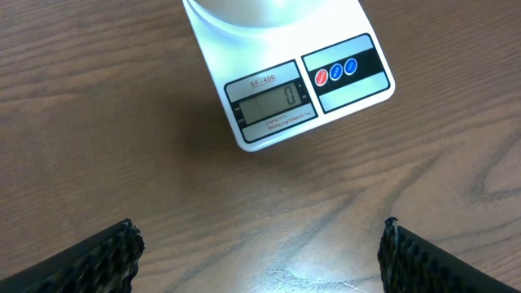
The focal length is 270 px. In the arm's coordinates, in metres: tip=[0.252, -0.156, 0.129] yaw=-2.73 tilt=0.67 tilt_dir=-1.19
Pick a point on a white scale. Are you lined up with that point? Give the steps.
White scale: at (301, 72)
Where the gripper would land if lowered vertically: (256, 218)
Gap right in the picture ≈ 0.037 m
Gap up in the picture ≈ 0.126 m
Picture right, in the arm's axes = (cos(yaw), sin(yaw)) = (cos(-2.73), sin(-2.73)) = (-0.916, -0.400)
Picture up, in the arm's axes = (-sin(yaw), cos(yaw)) = (0.400, -0.916)
Move = gap right · picture right + gap up · picture up = 0.037 · (-0.916, -0.400) + 0.126 · (0.400, -0.916) = (0.017, -0.130) m
Goal = tip + move = (0.252, -0.156) + (0.017, -0.130) = (0.269, -0.286) m
Length of the move = √(0.017² + (-0.130)²) = 0.131 m
Lined up (within 0.02 m)? 0.131 ≥ 0.02, so no
